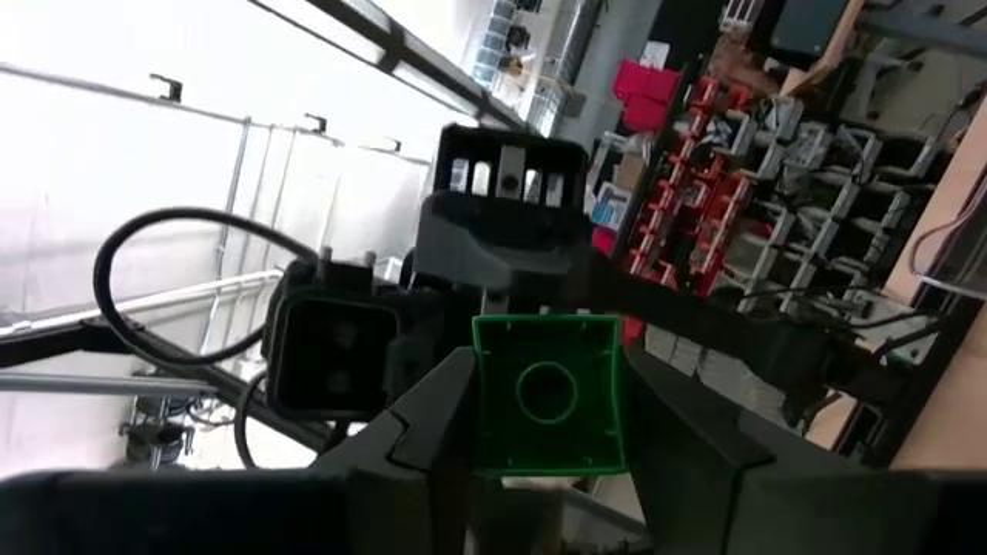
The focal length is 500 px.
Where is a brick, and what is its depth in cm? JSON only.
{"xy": [548, 392], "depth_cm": 10.2}
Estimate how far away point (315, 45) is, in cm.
258.8
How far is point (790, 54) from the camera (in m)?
1.855
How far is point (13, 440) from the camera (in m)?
1.939
